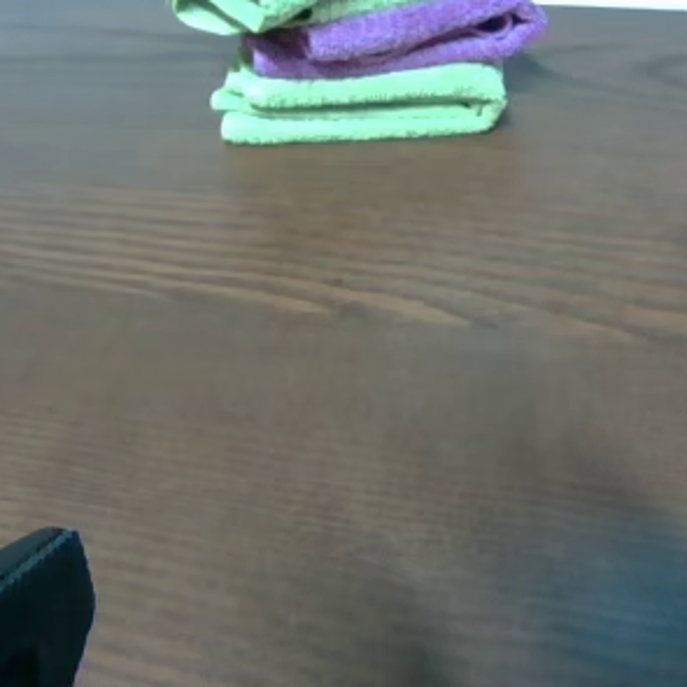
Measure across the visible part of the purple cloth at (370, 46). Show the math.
Physical size ≈ 16.1 cm
Endpoints: (259, 71), (541, 10)
Size in pixels = √((541 − 259)² + (71 − 10)²) = 289 px
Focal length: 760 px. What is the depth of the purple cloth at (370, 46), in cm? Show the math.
Depth = focal length × physical size ÷ size in pixels = 760 × 16.1 ÷ 289 = 42.3 cm
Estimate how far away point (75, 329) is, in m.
0.33
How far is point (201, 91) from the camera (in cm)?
48.0
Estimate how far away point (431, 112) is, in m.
0.43
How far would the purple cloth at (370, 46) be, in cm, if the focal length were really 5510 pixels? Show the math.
Depth = focal length × physical size ÷ size in pixels = 5510 × 16.1 ÷ 289 = 307.0 cm
